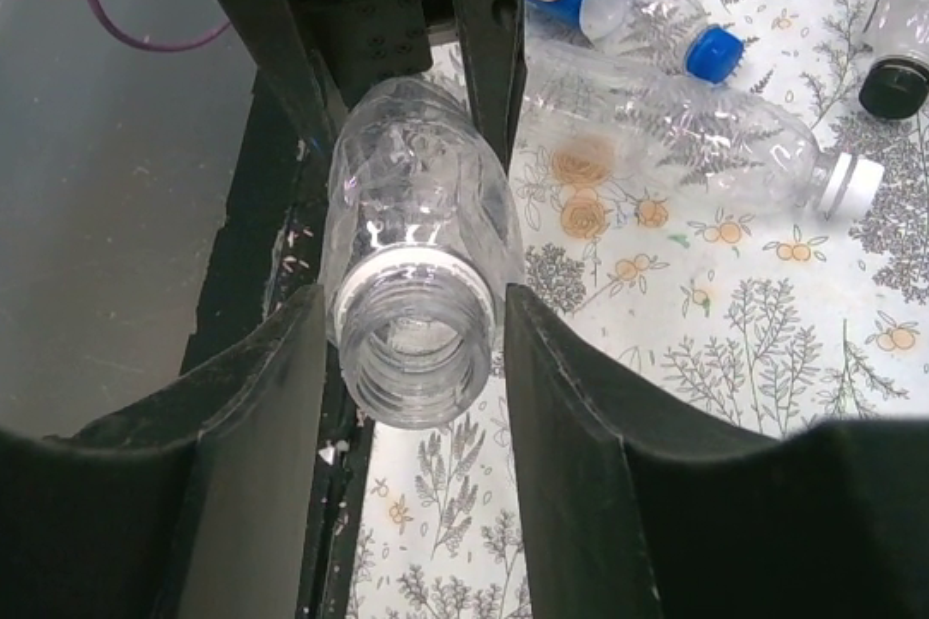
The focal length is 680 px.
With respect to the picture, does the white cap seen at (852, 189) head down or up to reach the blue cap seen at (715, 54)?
Up
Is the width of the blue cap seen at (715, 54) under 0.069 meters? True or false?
True
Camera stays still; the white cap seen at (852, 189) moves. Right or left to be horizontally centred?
Left
